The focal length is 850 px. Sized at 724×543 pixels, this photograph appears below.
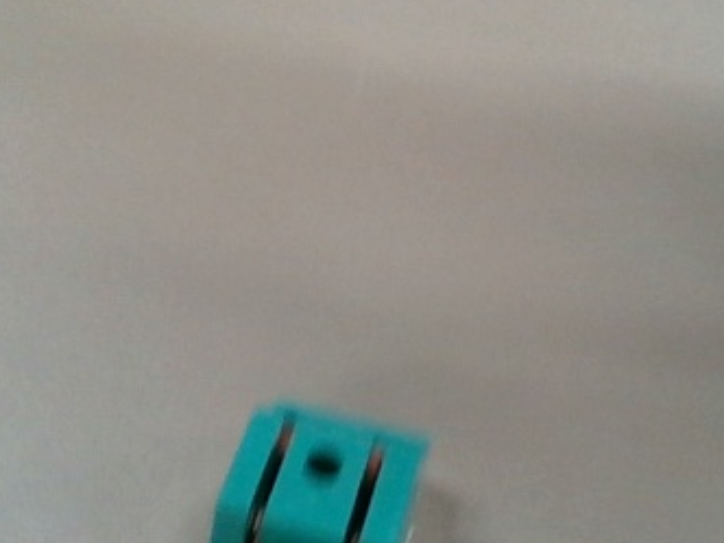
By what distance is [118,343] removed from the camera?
0.271 meters

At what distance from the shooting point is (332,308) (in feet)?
0.941

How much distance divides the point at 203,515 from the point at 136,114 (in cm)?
18.7

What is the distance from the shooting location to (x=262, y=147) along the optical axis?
0.344 meters

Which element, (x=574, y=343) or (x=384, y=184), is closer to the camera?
(x=574, y=343)

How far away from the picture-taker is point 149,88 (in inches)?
14.41

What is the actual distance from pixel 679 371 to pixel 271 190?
0.528 ft

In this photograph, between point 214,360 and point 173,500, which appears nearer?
point 173,500

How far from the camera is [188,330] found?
277 mm

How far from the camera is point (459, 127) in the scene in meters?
0.361

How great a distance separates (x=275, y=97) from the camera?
1.206 feet

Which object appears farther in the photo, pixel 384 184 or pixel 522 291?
pixel 384 184

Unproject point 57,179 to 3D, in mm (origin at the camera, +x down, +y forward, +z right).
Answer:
(-35, 323, -116)

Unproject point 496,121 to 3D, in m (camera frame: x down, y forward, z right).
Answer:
(-0.064, 0.365, 0.057)

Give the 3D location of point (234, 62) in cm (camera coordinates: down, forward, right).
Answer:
(-9.4, 38.3, -5.7)

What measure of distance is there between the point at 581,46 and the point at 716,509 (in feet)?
0.798

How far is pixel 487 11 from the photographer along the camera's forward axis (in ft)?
1.396

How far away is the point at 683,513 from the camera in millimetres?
242

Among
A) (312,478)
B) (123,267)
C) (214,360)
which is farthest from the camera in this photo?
(123,267)

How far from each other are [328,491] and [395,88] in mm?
231

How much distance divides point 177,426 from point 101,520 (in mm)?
35

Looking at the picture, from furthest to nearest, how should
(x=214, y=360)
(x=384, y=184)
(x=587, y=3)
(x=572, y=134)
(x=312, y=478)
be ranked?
(x=587, y=3), (x=572, y=134), (x=384, y=184), (x=214, y=360), (x=312, y=478)

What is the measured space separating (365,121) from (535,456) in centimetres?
16.8
